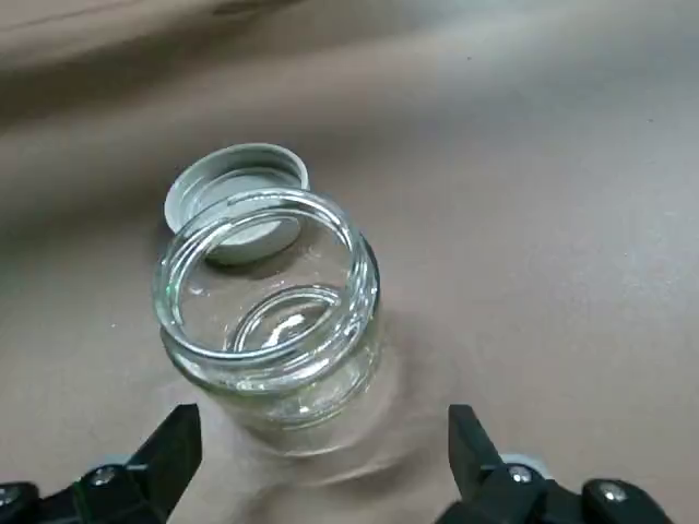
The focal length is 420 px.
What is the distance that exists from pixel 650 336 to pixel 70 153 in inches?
15.65

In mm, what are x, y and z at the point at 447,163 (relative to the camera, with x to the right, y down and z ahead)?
(61, -64, 268)

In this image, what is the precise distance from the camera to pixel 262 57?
1.240 ft

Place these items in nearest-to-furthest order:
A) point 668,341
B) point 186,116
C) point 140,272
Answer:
1. point 668,341
2. point 140,272
3. point 186,116

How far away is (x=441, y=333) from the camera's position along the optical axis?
0.657 ft

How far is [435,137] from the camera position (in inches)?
11.18

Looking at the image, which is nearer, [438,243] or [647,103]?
[438,243]

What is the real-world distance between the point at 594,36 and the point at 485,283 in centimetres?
25.7

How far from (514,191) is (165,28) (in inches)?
16.05

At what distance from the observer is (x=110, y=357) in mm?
215

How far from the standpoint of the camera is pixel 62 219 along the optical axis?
282 millimetres

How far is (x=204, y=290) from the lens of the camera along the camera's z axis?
0.23m

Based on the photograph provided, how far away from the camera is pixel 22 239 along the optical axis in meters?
0.28

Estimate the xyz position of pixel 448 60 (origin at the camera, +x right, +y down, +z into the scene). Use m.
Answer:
(0.078, -0.164, 0.338)

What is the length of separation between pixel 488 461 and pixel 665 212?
0.20 metres

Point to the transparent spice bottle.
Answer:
[273, 317]

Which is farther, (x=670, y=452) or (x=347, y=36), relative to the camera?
(x=347, y=36)

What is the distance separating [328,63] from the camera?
358mm
